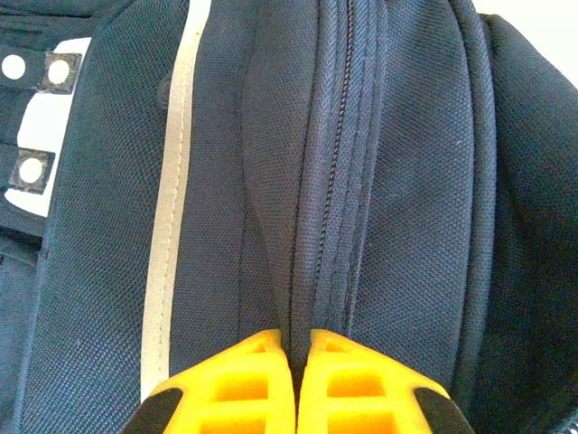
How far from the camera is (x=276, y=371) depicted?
0.228 ft

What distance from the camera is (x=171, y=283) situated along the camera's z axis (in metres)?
0.121

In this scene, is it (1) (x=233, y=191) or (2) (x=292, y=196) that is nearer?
(2) (x=292, y=196)

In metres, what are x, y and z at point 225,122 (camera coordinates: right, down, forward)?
(-0.021, -0.033, 0.123)

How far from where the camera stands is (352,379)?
0.235 ft

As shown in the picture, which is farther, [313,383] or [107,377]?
[107,377]

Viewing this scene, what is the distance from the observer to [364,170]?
0.089 metres

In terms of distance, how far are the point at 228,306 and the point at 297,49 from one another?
0.259 feet

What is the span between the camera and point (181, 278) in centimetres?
12.0

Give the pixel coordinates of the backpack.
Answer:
[406, 181]

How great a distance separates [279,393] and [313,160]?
0.049 meters

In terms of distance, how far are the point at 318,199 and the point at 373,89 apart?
0.031 metres

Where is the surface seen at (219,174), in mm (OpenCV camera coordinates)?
(-23, -15, 122)

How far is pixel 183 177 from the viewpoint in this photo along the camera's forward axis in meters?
0.124

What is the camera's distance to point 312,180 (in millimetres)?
83

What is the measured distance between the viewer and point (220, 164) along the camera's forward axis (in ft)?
0.401

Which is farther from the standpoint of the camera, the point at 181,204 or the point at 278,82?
the point at 181,204
